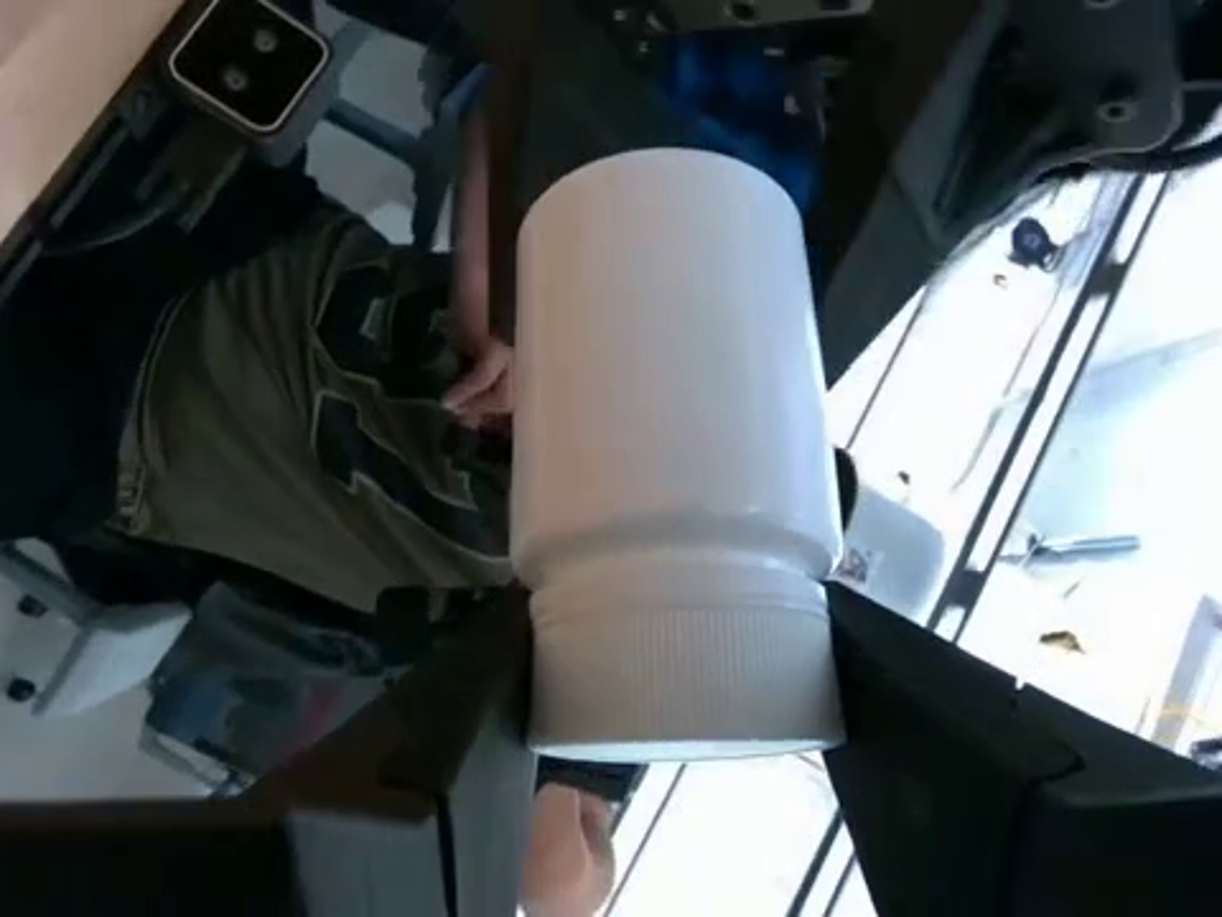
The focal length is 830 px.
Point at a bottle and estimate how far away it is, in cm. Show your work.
Position in the image: (670, 434)
Edges: (677, 149), (677, 760)
Size in pixels = 760 − 149 = 611 px
Physical size ≈ 7.2 cm
Depth = focal length × physical size / size in pixels = 830 × 7.2 / 611 = 9.8 cm
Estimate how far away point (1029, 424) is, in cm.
289.1
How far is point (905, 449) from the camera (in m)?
2.885
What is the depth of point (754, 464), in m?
0.091
